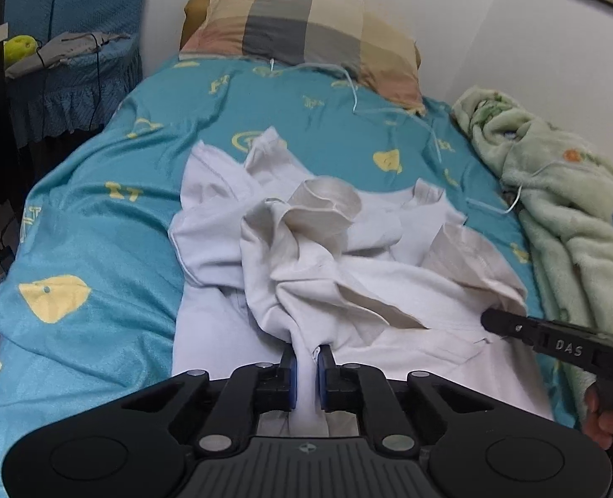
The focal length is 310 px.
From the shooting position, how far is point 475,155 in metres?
0.712

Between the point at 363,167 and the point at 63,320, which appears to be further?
the point at 363,167

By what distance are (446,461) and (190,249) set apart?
184 mm

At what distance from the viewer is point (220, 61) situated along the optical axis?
649mm

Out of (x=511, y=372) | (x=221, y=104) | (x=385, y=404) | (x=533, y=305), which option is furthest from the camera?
(x=221, y=104)

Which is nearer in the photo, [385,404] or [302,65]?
[385,404]

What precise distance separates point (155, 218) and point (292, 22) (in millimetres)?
815

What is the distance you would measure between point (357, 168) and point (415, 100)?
0.598 m

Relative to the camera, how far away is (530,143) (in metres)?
0.519

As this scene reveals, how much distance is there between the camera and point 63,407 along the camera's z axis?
130 mm

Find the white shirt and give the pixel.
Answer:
(326, 258)

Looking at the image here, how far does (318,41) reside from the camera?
769 mm

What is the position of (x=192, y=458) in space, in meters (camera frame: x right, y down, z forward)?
(-0.025, 0.044, 0.053)

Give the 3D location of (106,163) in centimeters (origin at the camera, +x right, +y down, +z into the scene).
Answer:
(-23.4, -10.6, 30.6)

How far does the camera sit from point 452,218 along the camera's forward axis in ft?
1.029

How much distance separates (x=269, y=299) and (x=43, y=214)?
0.293 metres

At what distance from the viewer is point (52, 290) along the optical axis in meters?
0.181

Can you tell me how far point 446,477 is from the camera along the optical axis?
43 mm
